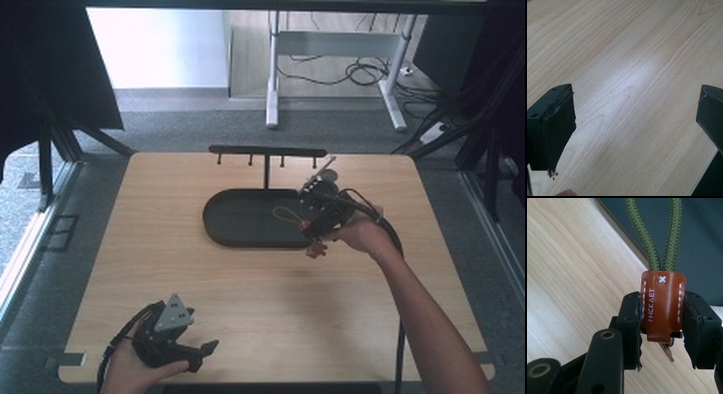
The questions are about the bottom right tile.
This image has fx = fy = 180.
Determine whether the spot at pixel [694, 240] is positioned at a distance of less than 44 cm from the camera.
yep
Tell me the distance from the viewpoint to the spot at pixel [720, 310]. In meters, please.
~0.214 m
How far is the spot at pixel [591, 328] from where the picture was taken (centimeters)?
~23.2 cm
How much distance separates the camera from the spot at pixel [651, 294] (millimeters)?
~92 mm
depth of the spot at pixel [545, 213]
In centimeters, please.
~25.2 cm
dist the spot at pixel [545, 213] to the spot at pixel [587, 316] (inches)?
~6.0 in
